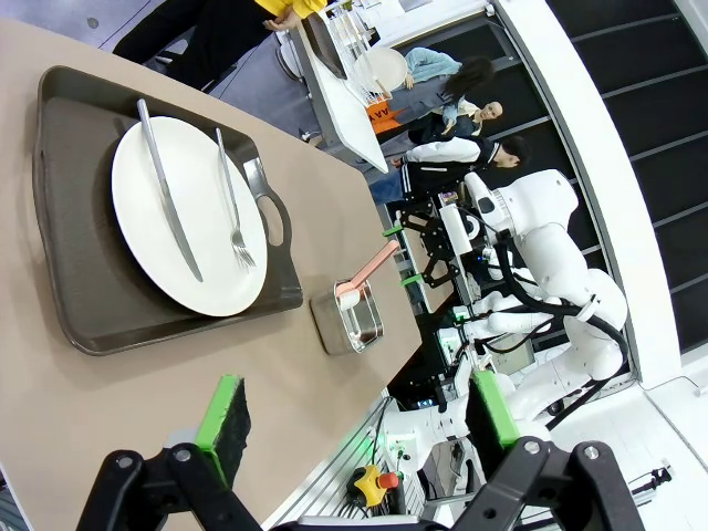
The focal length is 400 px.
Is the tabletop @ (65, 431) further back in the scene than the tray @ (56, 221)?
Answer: No.
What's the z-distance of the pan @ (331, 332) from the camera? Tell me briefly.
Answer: It's 64.9 cm away.
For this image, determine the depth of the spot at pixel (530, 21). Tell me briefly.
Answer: Approximately 390.8 cm.
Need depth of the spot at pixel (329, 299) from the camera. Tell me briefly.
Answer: Maybe 64.6 cm.
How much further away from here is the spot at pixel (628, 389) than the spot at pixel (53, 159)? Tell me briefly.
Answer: By about 348.3 cm.
